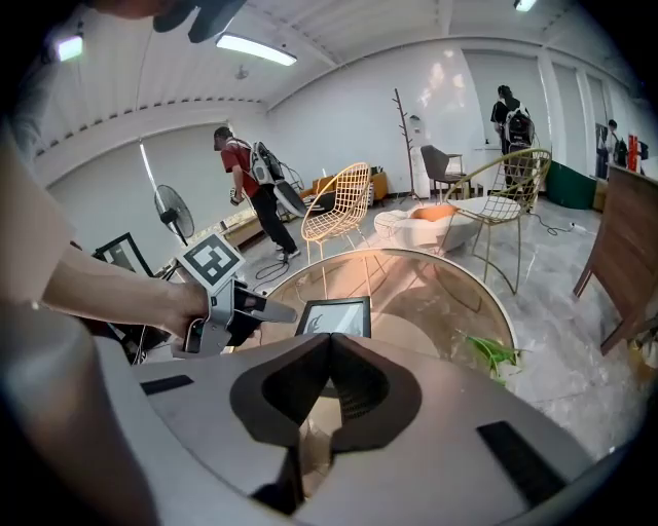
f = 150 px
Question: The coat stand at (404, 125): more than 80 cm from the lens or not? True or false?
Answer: True

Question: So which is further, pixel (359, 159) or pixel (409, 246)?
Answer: pixel (359, 159)

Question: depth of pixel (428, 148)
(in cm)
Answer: 144

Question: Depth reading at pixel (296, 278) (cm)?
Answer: 57

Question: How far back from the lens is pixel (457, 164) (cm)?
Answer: 198

